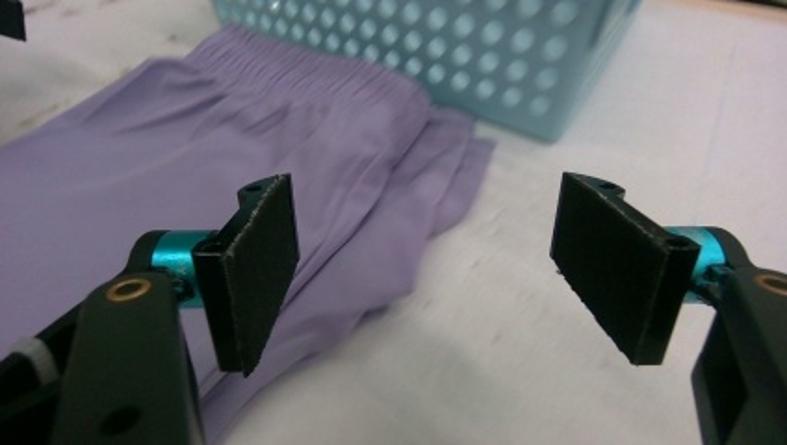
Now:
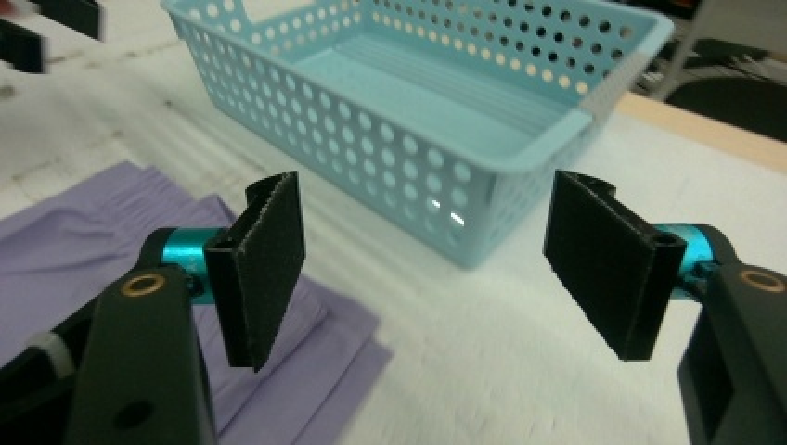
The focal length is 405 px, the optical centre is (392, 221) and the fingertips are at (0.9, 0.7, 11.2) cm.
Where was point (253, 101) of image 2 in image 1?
[265, 5]
